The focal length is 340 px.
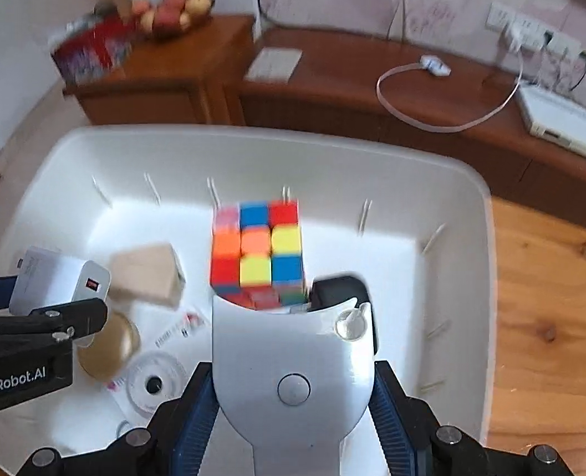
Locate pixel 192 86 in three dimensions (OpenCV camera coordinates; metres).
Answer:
(-0.234, -0.362, 0.728)

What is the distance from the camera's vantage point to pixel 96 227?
272 mm

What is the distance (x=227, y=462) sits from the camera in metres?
0.178

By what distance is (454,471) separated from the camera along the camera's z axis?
0.179ft

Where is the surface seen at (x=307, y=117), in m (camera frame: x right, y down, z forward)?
(0.040, -0.328, 0.886)

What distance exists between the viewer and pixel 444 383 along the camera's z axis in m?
0.166

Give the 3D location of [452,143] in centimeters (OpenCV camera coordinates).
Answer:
(40.5, -25.4, 79.4)

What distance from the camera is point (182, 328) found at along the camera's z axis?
20.6cm

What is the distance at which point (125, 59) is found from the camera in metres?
0.790

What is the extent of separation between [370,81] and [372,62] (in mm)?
106

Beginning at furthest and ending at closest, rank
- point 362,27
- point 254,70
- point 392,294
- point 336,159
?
1. point 362,27
2. point 254,70
3. point 392,294
4. point 336,159

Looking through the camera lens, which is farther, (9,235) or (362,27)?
(362,27)

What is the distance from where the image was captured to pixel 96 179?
0.855ft

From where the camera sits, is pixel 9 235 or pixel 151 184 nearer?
pixel 9 235

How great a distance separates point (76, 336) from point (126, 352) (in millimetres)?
79

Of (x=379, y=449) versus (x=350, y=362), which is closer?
(x=350, y=362)

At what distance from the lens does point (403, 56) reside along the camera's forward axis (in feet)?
2.937

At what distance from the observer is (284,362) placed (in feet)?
0.324

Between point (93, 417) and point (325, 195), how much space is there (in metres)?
0.233

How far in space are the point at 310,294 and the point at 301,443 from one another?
0.422ft

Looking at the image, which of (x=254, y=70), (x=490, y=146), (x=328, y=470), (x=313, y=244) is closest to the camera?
(x=328, y=470)

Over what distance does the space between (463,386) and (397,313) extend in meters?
0.086

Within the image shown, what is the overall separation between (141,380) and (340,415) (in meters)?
0.147
